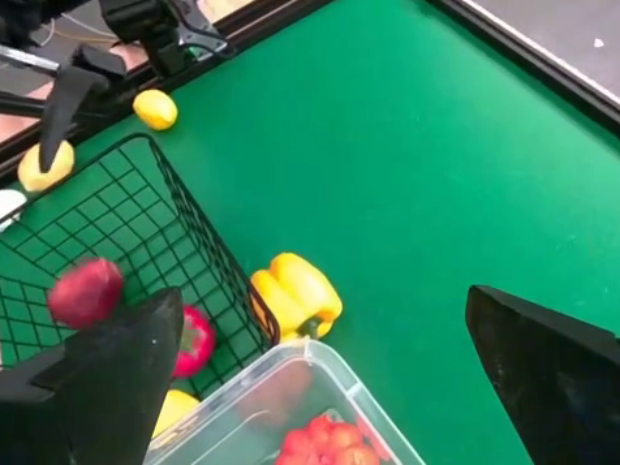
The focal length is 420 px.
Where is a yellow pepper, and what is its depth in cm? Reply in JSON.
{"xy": [298, 293], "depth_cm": 37.4}
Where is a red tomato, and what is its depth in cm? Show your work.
Pixel: (197, 348)
Edge pixels: (191, 375), (201, 312)
Apparent span = sqrt((201 - 191)**2 + (375 - 312)**2) = 64 px
Real span ~ 5.9 cm
Distance = focal length * real span / apparent span = 420 * 5.9 / 64 = 38.7 cm
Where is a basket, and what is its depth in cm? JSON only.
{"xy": [121, 215], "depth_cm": 55.0}
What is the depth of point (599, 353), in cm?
6.8
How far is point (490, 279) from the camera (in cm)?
41.1
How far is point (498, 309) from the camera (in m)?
0.093
